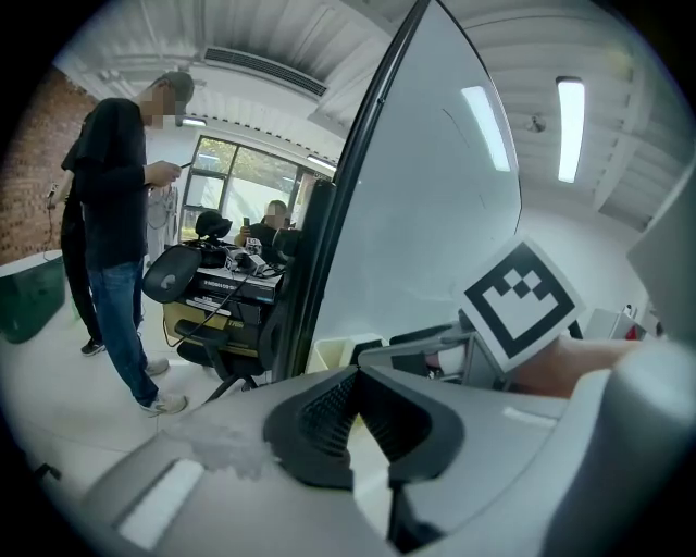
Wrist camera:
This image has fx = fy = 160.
more distant of the surface at [252, 269] / the surface at [382, 403]: the surface at [252, 269]
measured depth of the surface at [269, 320]: 69.3 cm
which farther the surface at [337, 319] or the surface at [223, 311]: the surface at [223, 311]
